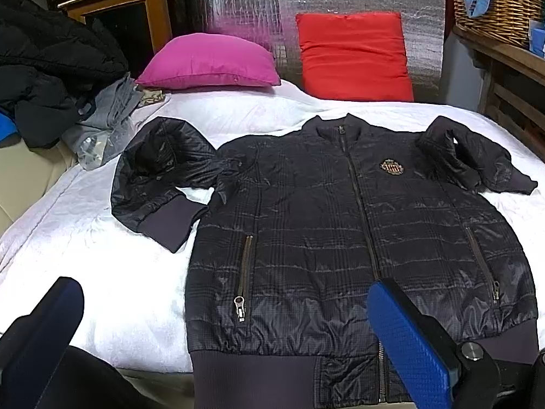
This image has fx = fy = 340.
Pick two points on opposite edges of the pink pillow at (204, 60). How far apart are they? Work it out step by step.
True size ~ 35.2 cm
Endpoints: (149, 62), (273, 58)
Size in pixels = sqrt((273 - 149)**2 + (62 - 58)**2) = 124 px
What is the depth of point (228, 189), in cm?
56.9
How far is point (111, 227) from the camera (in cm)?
56.5
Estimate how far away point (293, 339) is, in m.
0.334
